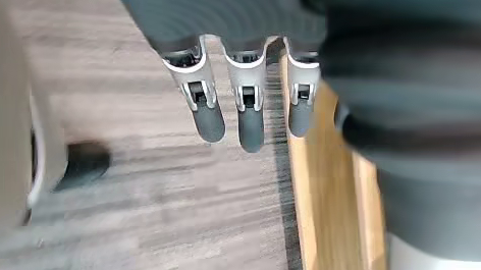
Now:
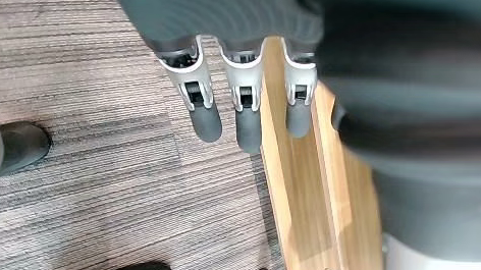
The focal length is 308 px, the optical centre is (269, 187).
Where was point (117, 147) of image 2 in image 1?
[163, 171]
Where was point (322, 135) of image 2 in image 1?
[359, 168]
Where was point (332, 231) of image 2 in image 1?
[365, 260]
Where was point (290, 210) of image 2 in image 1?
[317, 242]
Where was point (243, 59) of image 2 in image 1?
on the gripper
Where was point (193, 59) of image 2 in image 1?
on the gripper
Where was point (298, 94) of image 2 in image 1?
on the gripper
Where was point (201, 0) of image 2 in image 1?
on the gripper
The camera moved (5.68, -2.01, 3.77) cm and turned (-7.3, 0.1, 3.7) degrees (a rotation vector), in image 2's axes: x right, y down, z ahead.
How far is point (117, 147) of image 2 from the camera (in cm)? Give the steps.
Match in image 1: (163, 171)
Lens distortion: small
Without the rotation = (163, 171) rotated by (7.3, -0.1, -3.7) degrees = (159, 138)
Disparity in x = 159 - 117 = 42 px
Pixels from centre = 159 - 269 = -110 px
Depth = (focal length × move right - pixels from centre × move ahead) / disparity = (308 × 5.68 - (-110) × 3.77) / 42 = (1749.44 - (-414.7)) / 42 = 2164.14 / 42 = 51.5 cm
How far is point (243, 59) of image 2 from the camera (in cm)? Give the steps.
Match in image 1: it moves with the camera, so can't triangulate
Depth ≈ 11.0 cm
